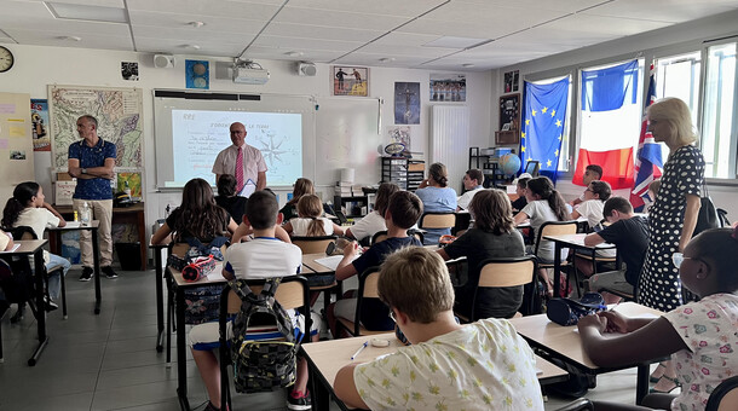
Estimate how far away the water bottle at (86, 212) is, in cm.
477.3
